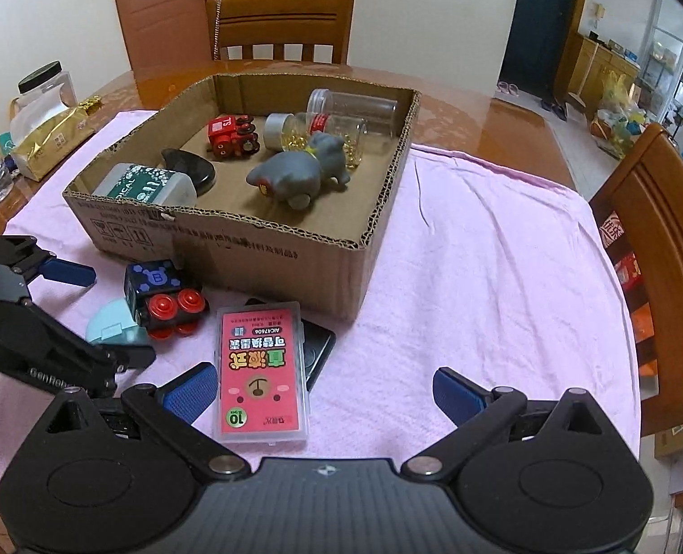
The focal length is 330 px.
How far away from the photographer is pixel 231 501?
0.04m

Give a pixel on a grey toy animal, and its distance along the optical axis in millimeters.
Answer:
[301, 173], 234 millimeters

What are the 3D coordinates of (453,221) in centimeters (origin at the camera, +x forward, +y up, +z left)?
(29.0, 5.0, -10.2)

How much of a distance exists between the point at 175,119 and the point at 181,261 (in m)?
0.20

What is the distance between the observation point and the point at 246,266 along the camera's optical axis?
0.20m

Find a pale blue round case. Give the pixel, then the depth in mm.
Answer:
(110, 325), 193 mm

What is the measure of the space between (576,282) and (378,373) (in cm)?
20.7

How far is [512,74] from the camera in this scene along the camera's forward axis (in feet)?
9.01

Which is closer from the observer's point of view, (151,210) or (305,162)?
(151,210)

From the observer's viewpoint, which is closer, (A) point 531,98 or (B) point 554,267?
(B) point 554,267

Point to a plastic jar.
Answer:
(44,82)

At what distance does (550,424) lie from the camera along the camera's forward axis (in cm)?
6.6

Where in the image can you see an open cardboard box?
(229, 247)

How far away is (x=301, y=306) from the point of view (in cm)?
22.2

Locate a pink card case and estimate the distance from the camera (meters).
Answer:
[264, 373], 0.186 meters

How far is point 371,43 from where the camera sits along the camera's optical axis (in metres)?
1.67

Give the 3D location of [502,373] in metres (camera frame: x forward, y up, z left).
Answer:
(0.206, -0.065, -0.112)

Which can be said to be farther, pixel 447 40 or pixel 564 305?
pixel 447 40

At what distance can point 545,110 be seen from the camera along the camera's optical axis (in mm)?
2424

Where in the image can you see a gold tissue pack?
(49,138)

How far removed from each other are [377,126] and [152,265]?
0.800 ft

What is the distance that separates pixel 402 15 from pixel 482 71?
1.879 ft

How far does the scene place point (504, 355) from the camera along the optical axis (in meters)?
0.21
